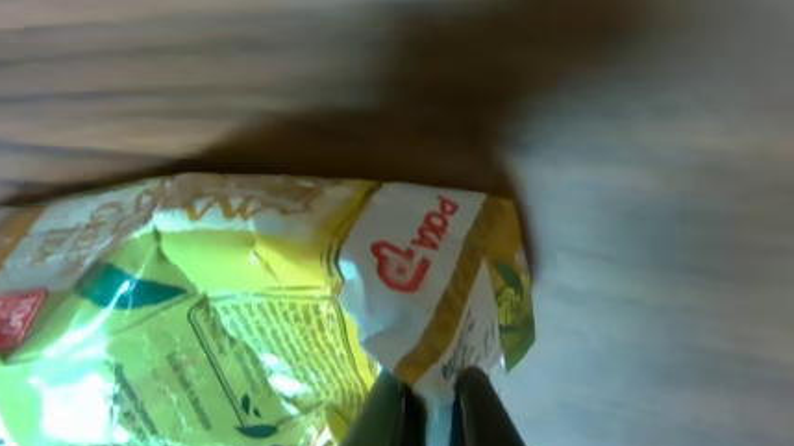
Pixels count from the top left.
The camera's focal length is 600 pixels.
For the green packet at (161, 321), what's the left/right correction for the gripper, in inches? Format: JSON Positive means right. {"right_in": -1.9}
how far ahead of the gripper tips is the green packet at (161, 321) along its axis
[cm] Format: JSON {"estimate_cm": 1.4}
